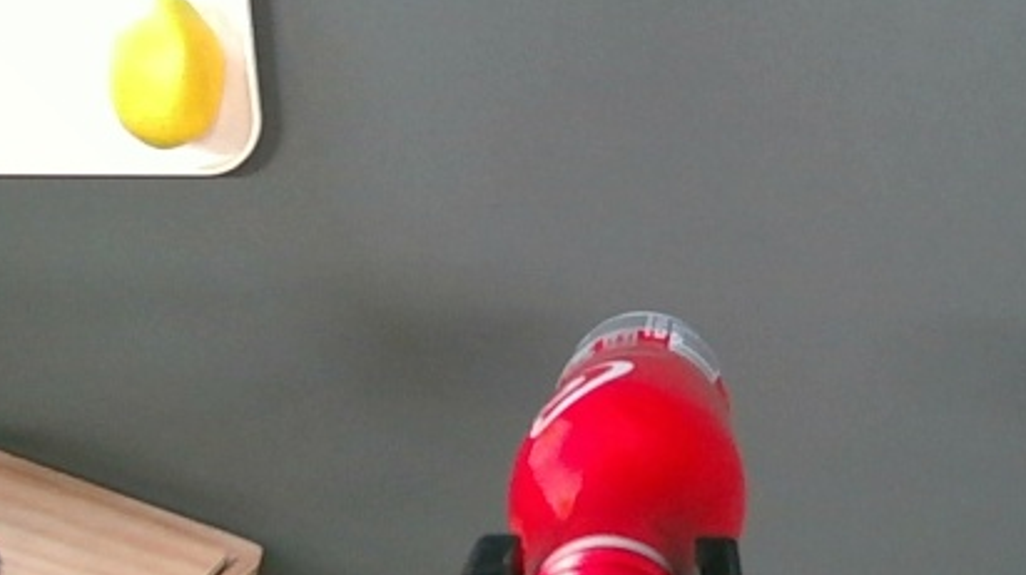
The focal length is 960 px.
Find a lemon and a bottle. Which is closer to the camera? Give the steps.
Lemon: at (170, 60), depth ≈ 50.6 cm
Bottle: at (628, 464), depth ≈ 17.3 cm
Comparison: 17.3 < 50.6
Closer: bottle
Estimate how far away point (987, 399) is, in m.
0.587
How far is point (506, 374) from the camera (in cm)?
59.0
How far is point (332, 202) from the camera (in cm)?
56.6
